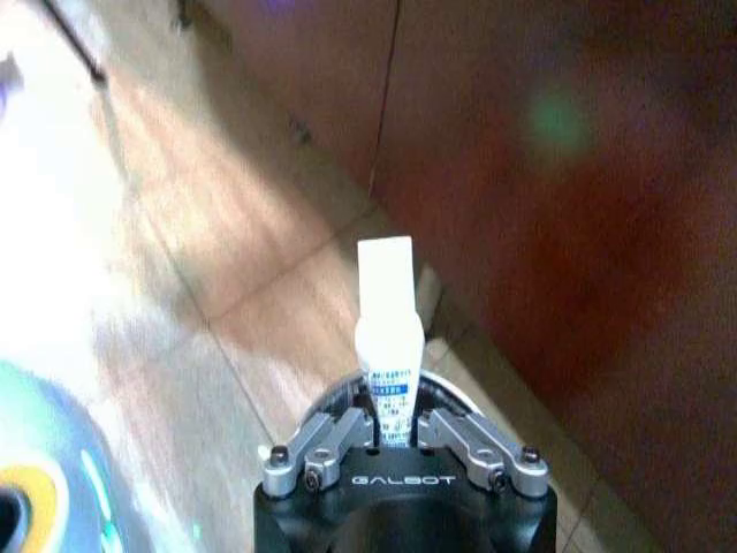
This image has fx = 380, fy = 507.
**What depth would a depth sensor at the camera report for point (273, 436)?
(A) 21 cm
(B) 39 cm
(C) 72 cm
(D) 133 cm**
(C)

